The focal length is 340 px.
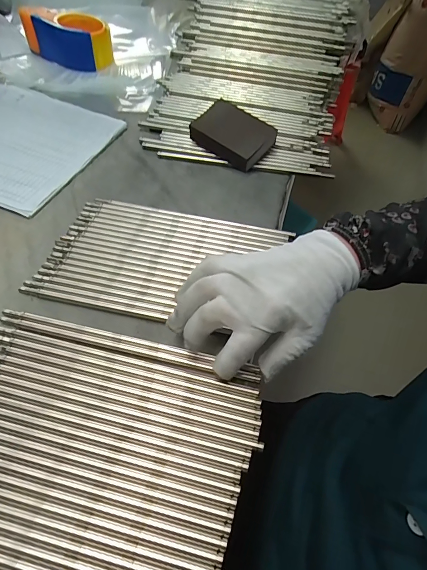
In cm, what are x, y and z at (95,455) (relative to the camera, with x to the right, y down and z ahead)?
(-8.6, 12.4, 24.7)

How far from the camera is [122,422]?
0.854 feet

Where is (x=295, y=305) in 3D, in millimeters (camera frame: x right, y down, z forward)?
(61, 15, 248)

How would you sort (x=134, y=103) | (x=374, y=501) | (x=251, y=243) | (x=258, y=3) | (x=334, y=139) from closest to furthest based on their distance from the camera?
(x=374, y=501) → (x=251, y=243) → (x=134, y=103) → (x=258, y=3) → (x=334, y=139)

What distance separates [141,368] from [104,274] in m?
0.112

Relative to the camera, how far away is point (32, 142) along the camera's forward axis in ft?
1.534

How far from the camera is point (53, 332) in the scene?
303 millimetres

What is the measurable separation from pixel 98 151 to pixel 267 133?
0.232 meters

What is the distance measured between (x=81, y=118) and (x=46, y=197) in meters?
0.178

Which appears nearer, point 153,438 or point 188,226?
point 153,438

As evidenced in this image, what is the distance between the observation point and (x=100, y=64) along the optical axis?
58.7 cm

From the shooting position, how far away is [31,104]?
52.6cm

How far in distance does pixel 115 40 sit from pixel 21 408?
68.9 centimetres

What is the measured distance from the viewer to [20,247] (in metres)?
0.366

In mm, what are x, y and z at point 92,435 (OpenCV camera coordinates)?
(-91, 113, 255)

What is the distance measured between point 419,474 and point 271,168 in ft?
1.248

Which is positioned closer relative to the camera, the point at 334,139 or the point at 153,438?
the point at 153,438

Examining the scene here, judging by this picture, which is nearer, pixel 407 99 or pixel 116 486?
pixel 116 486

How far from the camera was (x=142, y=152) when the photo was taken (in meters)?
0.469

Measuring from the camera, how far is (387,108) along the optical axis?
2017 mm

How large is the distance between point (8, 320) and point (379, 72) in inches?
99.55

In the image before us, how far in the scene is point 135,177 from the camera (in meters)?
0.439

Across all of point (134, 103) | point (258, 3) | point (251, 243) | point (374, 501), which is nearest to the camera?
point (374, 501)
